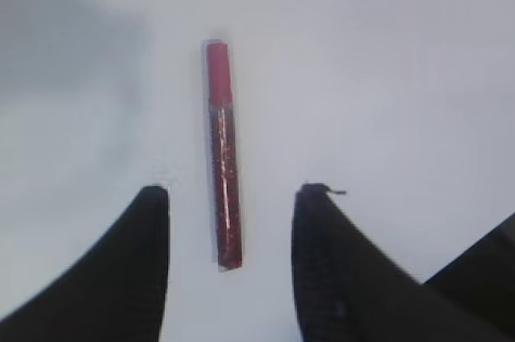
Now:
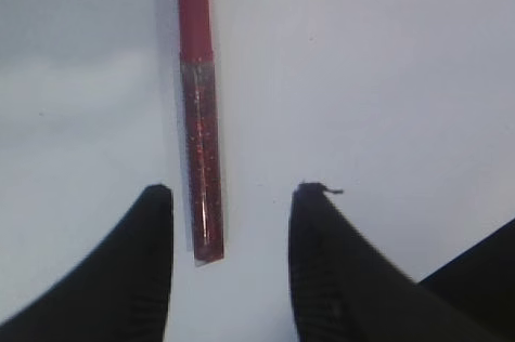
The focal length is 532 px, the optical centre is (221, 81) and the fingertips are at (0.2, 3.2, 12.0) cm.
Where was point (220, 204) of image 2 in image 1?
[239, 216]
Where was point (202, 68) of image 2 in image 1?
[224, 109]
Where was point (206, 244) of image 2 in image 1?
[228, 251]
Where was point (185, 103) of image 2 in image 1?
[212, 135]
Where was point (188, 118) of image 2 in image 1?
[214, 147]
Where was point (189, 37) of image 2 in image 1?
[213, 86]
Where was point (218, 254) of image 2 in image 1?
[238, 261]
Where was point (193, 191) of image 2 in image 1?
[217, 204]
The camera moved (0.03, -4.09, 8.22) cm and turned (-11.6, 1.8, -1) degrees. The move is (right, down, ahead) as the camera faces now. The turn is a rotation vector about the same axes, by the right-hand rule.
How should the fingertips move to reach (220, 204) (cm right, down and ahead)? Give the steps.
Same point in image 1: (239, 216)
Lens distortion: small
With the camera's turn undone = (239, 216) rotated by (11.6, -1.8, 1) degrees = (221, 106)
Parallax in y = 106 - 204 = -98 px
Pixels from centre = 106 - 81 = 25 px
Depth = (focal length * move down - pixels from centre * move ahead) / parallax = (532 * (-4.09) - 25 * 8.22) / (-98) = (-2175.88 - 205.5) / (-98) = -2381.38 / (-98) = 24.3 cm
Right of the camera = (x - centre x) * depth / focal length = (220 - 221) * 24.3 / 532 = 0.0 cm
Down from the camera = (y - centre y) * depth / focal length = (204 - 81) * 24.3 / 532 = 5.6 cm
From the fingertips = (right, down, depth) - fingertips = (0.0, 5.6, 24.3) - (0.2, 3.2, 12.0) = (-0.2, 2.4, 12.3) cm
Between the fingers? no
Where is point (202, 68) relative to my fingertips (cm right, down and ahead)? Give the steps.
Same point in image 1: (224, 109)
Lens distortion: small
With the camera's turn undone = (224, 109) rotated by (11.6, -1.8, 1) degrees = (208, 1)
Parallax in y = 1 - 68 = -67 px
Pixels from centre = 1 - 81 = -80 px
Depth = (focal length * move down - pixels from centre * move ahead) / parallax = (532 * (-4.09) - (-80) * 8.22) / (-67) = (-2175.88 - (-657.6)) / (-67) = -1518.28 / (-67) = 22.7 cm
Right of the camera = (x - centre x) * depth / focal length = (202 - 221) * 22.7 / 532 = -0.8 cm
Down from the camera = (y - centre y) * depth / focal length = (68 - 81) * 22.7 / 532 = -0.6 cm
From the fingertips = (right, down, depth) - fingertips = (-0.8, -0.6, 22.7) - (0.2, 3.2, 12.0) = (-1.0, -3.8, 10.7) cm
Between the fingers? no
